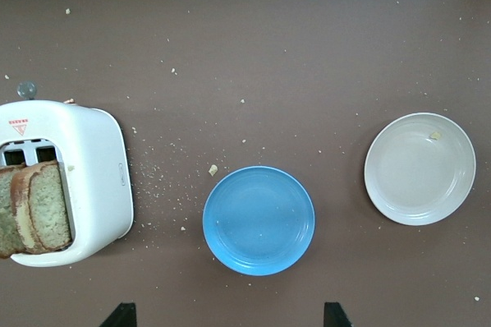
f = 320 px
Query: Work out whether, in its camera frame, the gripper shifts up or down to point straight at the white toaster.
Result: up
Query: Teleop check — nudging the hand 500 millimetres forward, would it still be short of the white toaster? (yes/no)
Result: No.
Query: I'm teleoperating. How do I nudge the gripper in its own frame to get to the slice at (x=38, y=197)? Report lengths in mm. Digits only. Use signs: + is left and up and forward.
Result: +243, +34, +212
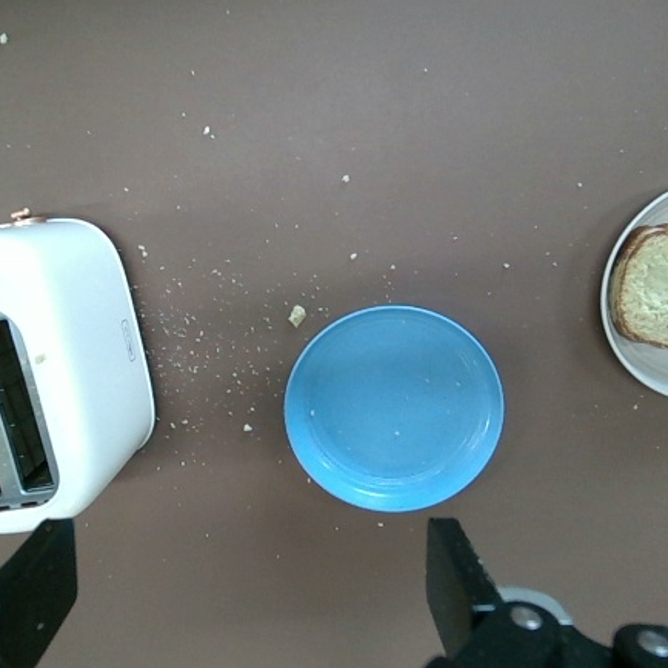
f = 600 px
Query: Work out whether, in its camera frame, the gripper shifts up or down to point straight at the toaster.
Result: up
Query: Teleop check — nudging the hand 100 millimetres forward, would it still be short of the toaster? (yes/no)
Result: Yes.
